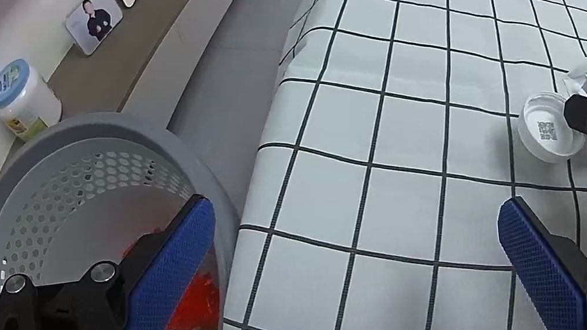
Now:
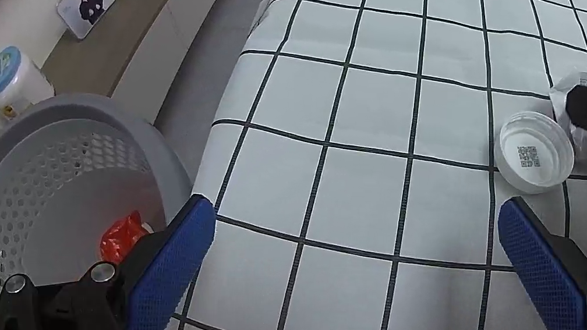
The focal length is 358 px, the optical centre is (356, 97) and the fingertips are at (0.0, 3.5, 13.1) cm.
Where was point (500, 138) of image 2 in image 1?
[520, 158]
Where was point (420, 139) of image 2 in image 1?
[452, 159]
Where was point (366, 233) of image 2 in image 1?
[409, 242]
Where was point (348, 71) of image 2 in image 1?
[385, 99]
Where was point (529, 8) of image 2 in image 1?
[539, 39]
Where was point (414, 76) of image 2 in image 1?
[443, 104]
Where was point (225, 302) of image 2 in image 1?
[287, 309]
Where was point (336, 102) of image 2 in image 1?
[376, 127]
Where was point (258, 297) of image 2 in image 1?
[316, 303]
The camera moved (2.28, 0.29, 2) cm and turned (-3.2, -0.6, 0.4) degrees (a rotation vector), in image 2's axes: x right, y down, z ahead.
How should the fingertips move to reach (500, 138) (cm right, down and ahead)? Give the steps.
Same point in image 1: (520, 158)
Lens distortion: too large to triangulate
Depth ≈ 15.4 cm
Right of the camera ≈ 6.6 cm
Down from the camera ≈ 1.9 cm
From the fingertips = (right, down, depth) - fingertips = (6.6, 1.9, 15.4) - (0.0, 3.5, 13.1) = (6.6, -1.6, 2.3) cm
Between the fingers? no
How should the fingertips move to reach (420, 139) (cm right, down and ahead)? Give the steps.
Same point in image 1: (452, 159)
Lens distortion: too large to triangulate
Depth ≈ 16.4 cm
Right of the camera = (x - centre x) · depth / focal length = (420 - 356) · 16.4 / 358 = 2.9 cm
Down from the camera = (y - centre y) · depth / focal length = (139 - 97) · 16.4 / 358 = 1.9 cm
From the fingertips = (right, down, depth) - fingertips = (2.9, 1.9, 16.4) - (0.0, 3.5, 13.1) = (2.9, -1.6, 3.3) cm
Between the fingers? no
